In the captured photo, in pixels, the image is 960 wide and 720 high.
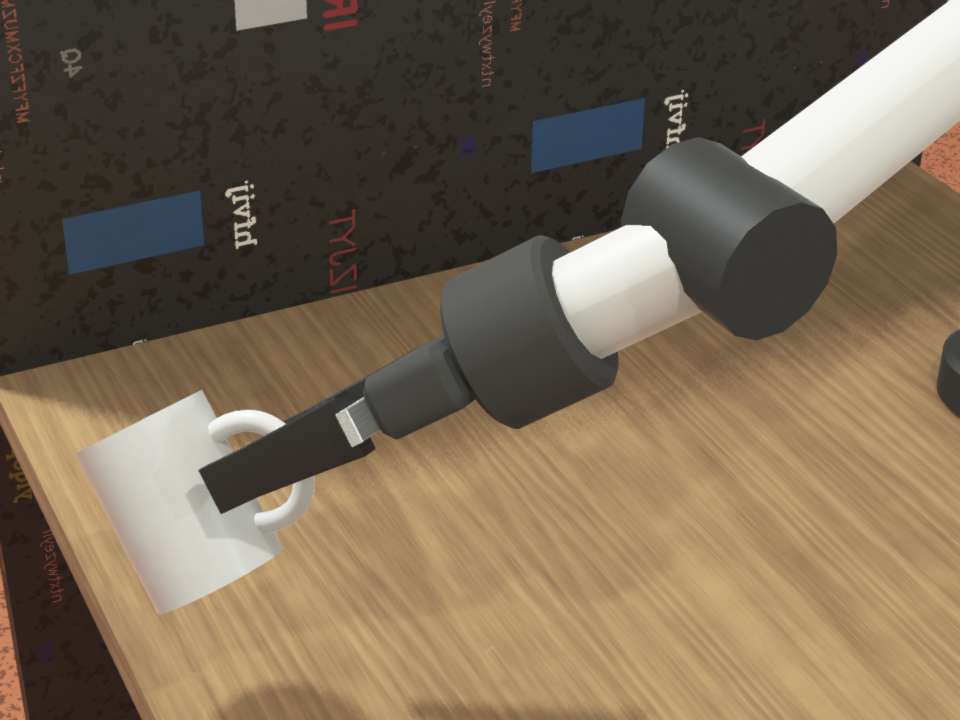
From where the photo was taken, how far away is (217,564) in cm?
82.0

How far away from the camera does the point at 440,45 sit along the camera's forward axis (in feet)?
3.822

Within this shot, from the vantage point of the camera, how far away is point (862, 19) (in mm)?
1315

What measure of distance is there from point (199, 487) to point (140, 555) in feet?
0.139

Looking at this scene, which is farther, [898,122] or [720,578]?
[720,578]

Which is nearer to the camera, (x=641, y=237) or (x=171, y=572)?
(x=641, y=237)

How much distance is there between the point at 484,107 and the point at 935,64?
1.479 feet

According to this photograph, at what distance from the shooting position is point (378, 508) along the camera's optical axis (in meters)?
1.036

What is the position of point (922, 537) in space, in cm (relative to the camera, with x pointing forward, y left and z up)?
(102.1, -24.7, -9.9)

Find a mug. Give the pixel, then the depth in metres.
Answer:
(180, 504), 0.818 metres

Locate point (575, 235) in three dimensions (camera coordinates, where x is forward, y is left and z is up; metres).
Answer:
(1.295, -0.068, 0.088)

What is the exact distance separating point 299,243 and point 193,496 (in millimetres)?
397

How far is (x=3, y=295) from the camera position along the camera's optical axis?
1114 mm

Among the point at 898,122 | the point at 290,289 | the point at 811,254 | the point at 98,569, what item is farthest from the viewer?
the point at 290,289

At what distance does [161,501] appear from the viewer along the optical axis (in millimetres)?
817

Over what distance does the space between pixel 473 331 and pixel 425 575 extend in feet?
0.876

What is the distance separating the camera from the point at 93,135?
1087mm

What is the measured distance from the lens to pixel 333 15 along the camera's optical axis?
111.9cm
